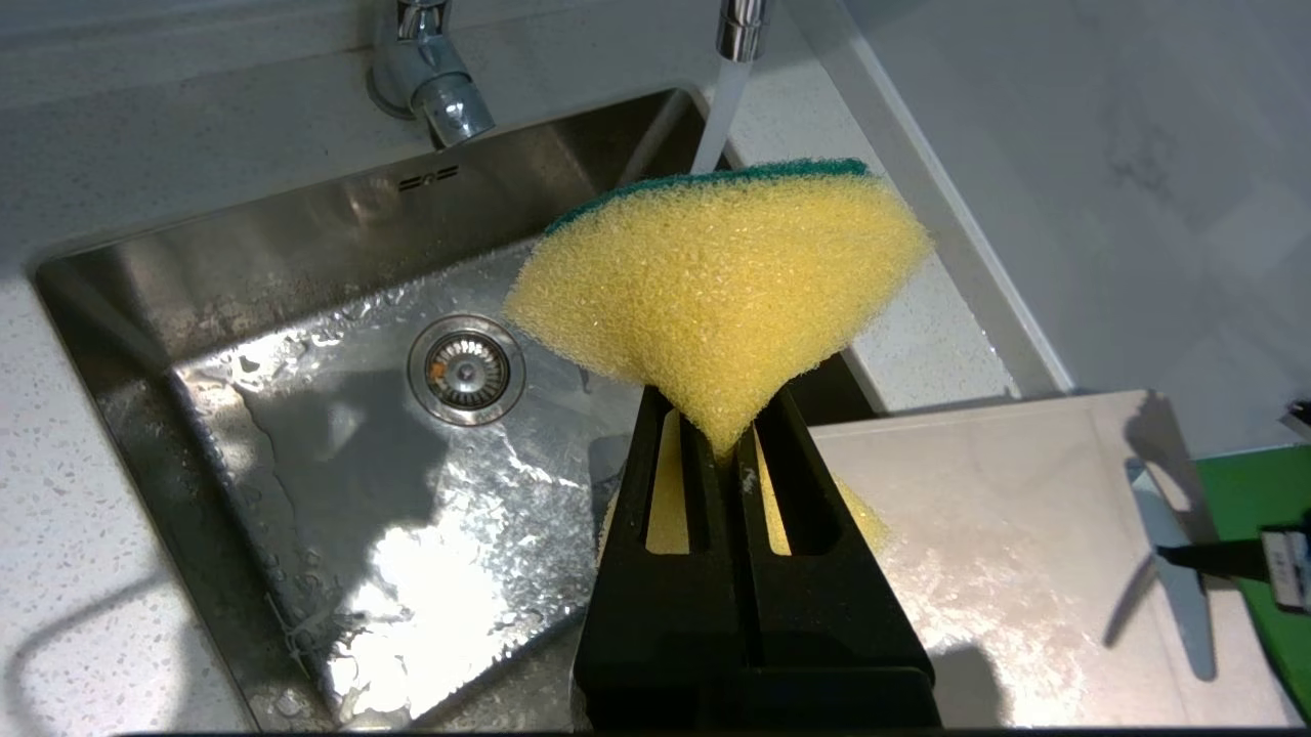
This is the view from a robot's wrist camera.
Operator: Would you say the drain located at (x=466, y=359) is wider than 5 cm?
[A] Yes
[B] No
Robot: A
